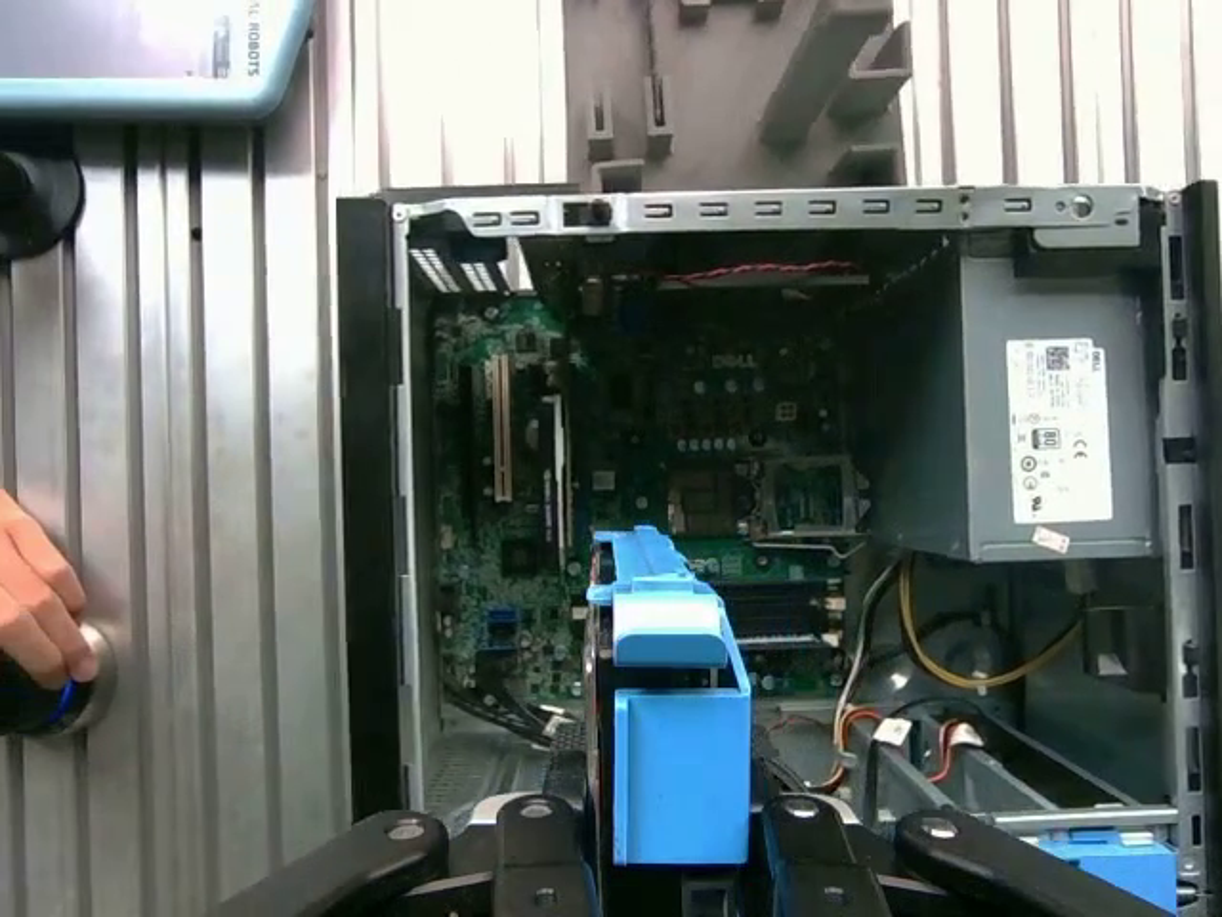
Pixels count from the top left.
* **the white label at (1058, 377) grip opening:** 4.2 cm.
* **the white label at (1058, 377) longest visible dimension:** 7.7 cm.
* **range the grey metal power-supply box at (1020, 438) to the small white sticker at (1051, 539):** 4.5 cm.
